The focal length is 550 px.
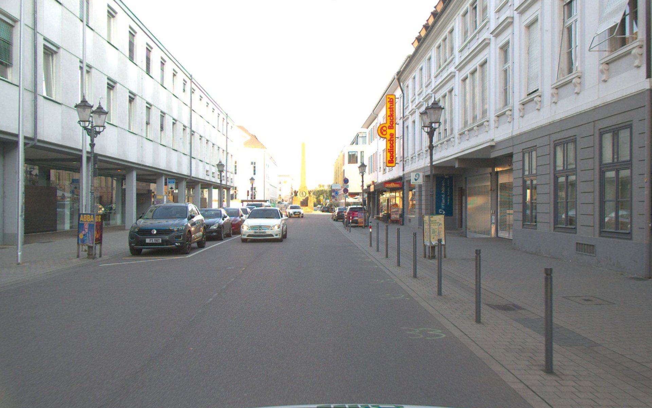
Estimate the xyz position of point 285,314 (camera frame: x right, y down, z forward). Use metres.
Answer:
(-0.65, 1.52, 7.68)

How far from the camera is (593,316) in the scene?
7.78 m

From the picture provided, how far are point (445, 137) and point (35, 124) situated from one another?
65.5 ft

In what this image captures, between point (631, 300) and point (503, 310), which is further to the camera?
point (631, 300)

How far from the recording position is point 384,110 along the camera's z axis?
5499 cm

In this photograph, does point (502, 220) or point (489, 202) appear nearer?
point (502, 220)

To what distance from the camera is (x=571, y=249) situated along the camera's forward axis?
15.1 meters

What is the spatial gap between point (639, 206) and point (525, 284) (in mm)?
3443

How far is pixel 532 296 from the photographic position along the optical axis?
9.43 meters

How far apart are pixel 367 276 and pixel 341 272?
0.98m

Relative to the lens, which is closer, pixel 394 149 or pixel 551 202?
pixel 551 202

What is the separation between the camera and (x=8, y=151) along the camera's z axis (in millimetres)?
19389

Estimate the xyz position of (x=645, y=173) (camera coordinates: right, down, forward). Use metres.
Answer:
(6.72, -0.54, 11.73)

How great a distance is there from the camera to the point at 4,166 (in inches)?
762

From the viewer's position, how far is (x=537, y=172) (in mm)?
17476

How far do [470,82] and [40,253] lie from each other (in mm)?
18577

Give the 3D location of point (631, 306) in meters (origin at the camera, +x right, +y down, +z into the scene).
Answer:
(4.60, 1.54, 8.40)

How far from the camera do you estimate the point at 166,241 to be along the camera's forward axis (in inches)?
660

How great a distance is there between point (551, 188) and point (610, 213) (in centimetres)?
291

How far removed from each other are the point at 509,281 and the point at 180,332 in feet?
24.0

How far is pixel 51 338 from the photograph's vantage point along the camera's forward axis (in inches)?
249

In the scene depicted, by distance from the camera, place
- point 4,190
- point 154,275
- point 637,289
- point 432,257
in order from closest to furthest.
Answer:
point 637,289
point 154,275
point 432,257
point 4,190

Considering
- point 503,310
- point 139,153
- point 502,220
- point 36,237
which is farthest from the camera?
point 139,153
